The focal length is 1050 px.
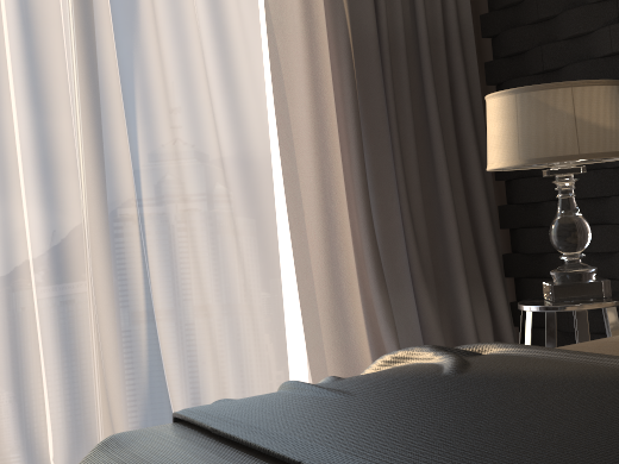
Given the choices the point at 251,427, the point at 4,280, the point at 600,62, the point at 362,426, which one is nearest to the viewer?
the point at 362,426

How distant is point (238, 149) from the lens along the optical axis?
12.5 feet

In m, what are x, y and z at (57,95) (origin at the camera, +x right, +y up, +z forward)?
(-0.79, 0.43, 3.38)

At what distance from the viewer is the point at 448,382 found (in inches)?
67.6

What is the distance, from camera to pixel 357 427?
148cm

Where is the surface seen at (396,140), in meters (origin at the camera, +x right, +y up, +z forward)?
(0.34, 0.36, 4.07)

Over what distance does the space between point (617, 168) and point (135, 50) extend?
1.72 m

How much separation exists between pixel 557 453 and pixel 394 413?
38 cm

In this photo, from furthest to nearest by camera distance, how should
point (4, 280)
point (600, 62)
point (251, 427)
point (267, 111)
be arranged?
point (267, 111) → point (600, 62) → point (4, 280) → point (251, 427)

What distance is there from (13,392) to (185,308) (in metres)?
0.61

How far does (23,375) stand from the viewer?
3.32 m

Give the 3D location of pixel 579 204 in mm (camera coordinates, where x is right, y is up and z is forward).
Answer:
(999, 101, 3815)

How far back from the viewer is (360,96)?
405cm

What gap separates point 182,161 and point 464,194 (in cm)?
120

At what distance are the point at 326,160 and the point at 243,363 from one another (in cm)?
80

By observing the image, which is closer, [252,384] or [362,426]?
[362,426]

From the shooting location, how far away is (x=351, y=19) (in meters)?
4.06

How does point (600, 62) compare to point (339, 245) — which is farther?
point (339, 245)

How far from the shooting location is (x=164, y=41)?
12.1 ft

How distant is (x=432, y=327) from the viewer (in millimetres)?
4034

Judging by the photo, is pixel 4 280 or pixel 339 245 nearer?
pixel 4 280

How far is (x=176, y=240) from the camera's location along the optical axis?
3.63 m

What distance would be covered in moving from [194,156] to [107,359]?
0.74 meters
